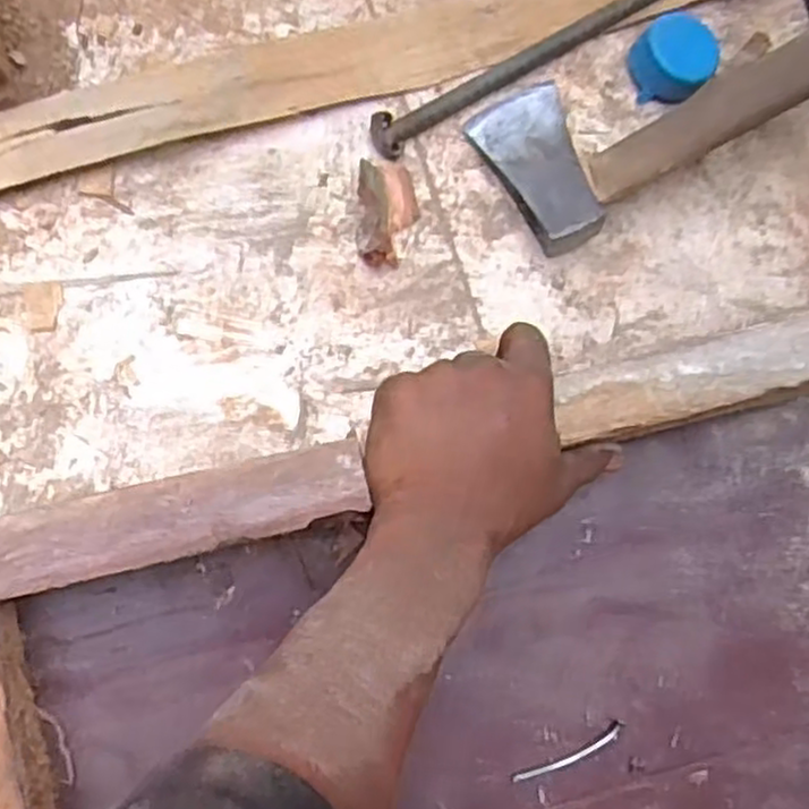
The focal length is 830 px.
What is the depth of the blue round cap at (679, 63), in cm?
56.8
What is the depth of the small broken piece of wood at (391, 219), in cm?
54.0
